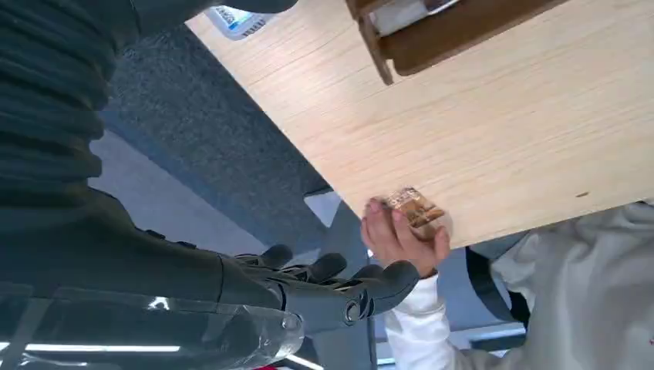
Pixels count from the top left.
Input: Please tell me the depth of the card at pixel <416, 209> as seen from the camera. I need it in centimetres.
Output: 46.7 cm
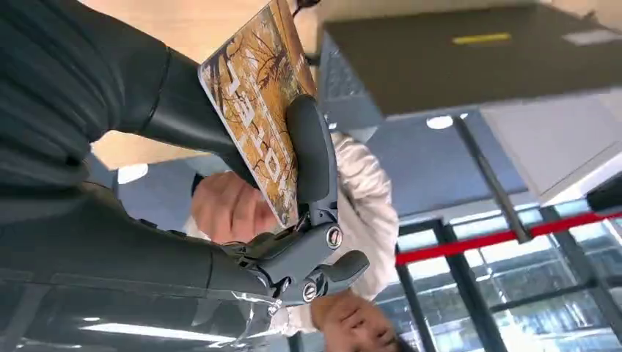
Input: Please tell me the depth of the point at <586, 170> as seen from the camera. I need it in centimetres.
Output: 50.9 cm
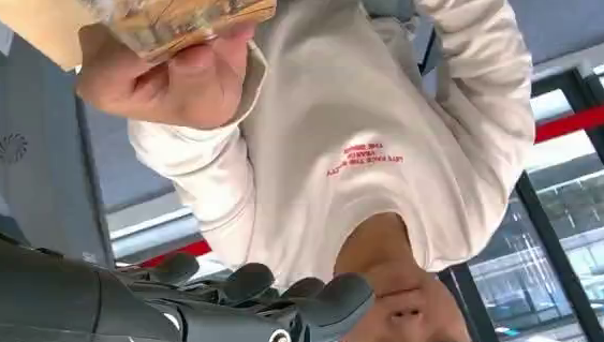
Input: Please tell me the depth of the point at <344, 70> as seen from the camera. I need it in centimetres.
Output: 72.5 cm
